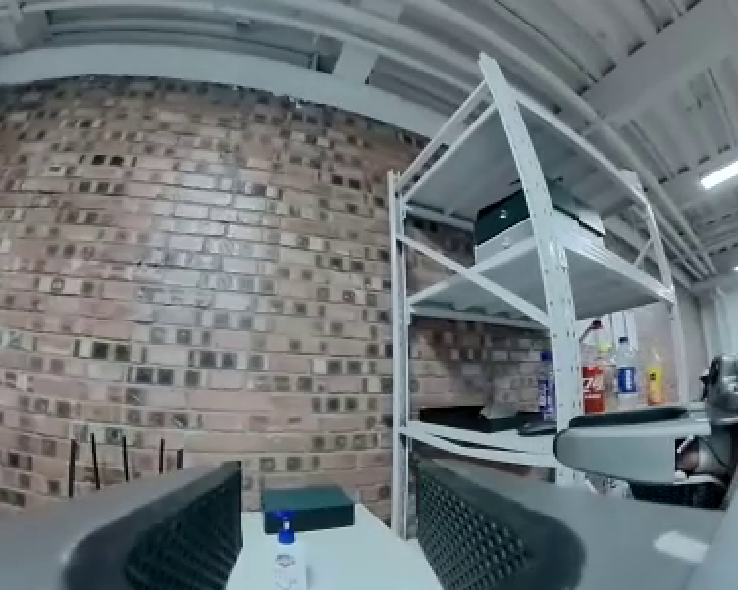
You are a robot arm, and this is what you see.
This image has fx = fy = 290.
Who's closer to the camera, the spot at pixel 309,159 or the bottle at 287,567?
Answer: the bottle at 287,567
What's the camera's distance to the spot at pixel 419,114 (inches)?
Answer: about 58.9 inches
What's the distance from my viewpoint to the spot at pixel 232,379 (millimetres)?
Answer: about 777 millimetres
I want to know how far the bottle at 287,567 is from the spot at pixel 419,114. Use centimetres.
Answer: about 187.0 centimetres
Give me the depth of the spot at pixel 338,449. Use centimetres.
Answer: about 84.4 centimetres
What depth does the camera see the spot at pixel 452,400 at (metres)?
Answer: about 1.072 metres
